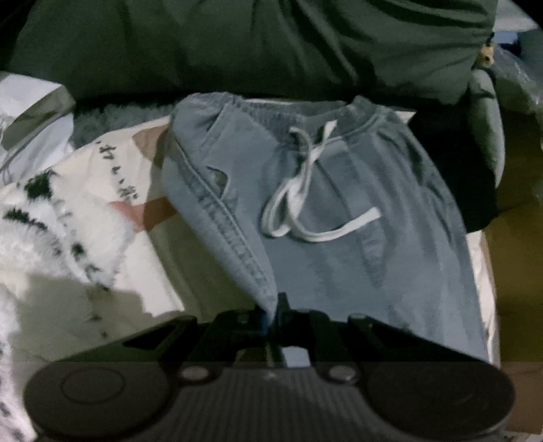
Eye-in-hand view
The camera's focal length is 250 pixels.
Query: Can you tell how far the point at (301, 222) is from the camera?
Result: 29.1 centimeters
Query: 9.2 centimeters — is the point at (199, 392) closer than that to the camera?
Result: Yes
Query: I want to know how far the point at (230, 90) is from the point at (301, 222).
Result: 18.6 centimeters
